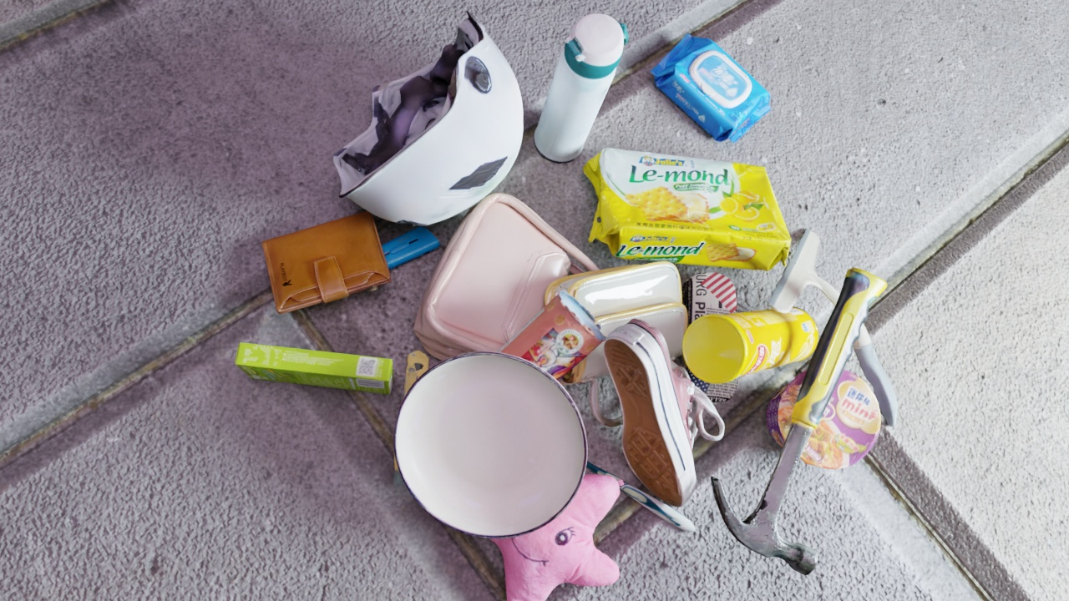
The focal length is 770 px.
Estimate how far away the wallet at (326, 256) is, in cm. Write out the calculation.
Edges: (269, 279), (381, 245)
True size: about 13.4 cm
Size in pixels = sqrt((381 - 269)^2 + (279 - 245)^2) = 117 px
Depth = focal length * true size / size in pixels = 770 * 13.4 / 117 = 88.2 cm
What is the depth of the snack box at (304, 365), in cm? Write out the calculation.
Edges: (235, 358), (392, 376)
True size: about 16.9 cm
Size in pixels = sqrt((392 - 235)^2 + (376 - 358)^2) = 158 px
Depth = focal length * true size / size in pixels = 770 * 16.9 / 158 = 82.4 cm
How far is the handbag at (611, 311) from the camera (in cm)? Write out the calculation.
Edges: (614, 267), (614, 426)
True size: about 18.2 cm
Size in pixels = 426 - 267 = 159 px
Depth = focal length * true size / size in pixels = 770 * 18.2 / 159 = 88.1 cm
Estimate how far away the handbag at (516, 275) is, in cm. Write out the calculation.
Edges: (422, 345), (558, 232)
True size: about 20.7 cm
Size in pixels = sqrt((558 - 422)^2 + (345 - 232)^2) = 177 px
Depth = focal length * true size / size in pixels = 770 * 20.7 / 177 = 90.1 cm
